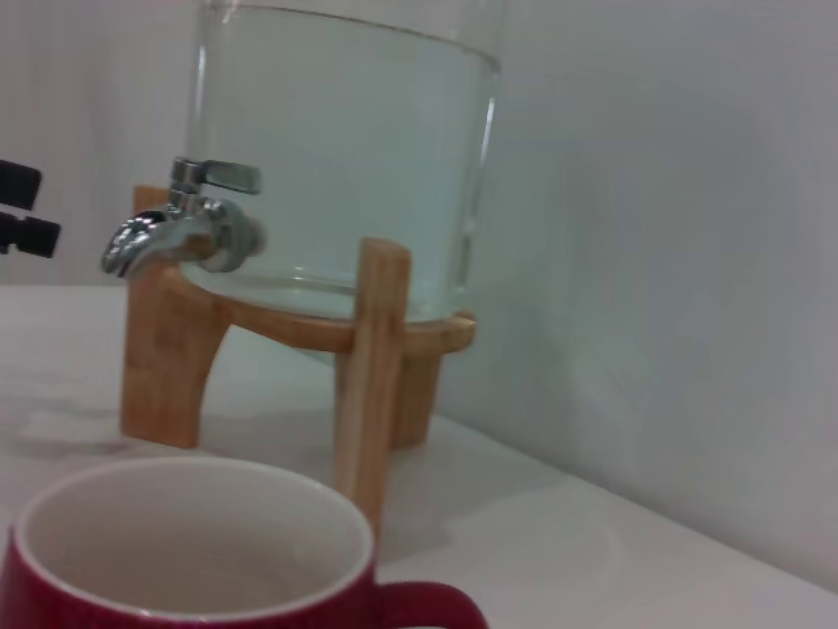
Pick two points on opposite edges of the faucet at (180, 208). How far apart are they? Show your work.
Physical size ≈ 4.3 cm
Endpoints: (179, 157), (181, 260)
Apparent size = √((181 − 179)² + (260 − 157)²) = 103 px
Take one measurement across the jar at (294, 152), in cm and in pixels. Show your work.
Physical size ≈ 14.6 cm
Endpoints: (187, 147), (483, 161)
Apparent size = √((483 − 187)² + (161 − 147)²) = 296 px
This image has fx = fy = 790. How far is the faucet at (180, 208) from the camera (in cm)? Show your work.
Distance = focal length × physical size / apparent size = 790 × 4.3 / 103 = 33.0 cm
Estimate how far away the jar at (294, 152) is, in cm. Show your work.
Distance = focal length × physical size / apparent size = 790 × 14.6 / 296 = 39.0 cm
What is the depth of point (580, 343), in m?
0.512
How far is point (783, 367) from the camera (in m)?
0.424
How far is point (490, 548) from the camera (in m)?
0.404
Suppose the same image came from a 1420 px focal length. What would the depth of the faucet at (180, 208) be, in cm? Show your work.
Distance = focal length × physical size / apparent size = 1420 × 4.3 / 103 = 59.3 cm
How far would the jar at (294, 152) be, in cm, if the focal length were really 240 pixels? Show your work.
Distance = focal length × physical size / apparent size = 240 × 14.6 / 296 = 11.8 cm
